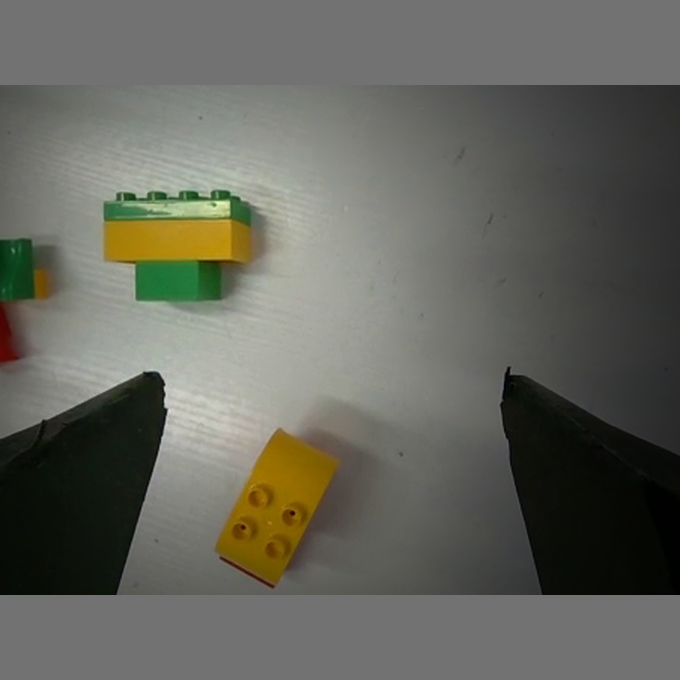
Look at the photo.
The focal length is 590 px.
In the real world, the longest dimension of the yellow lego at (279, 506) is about 0.060 m.
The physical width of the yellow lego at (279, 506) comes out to 0.031 m.
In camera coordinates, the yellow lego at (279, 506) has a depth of 0.249 m.
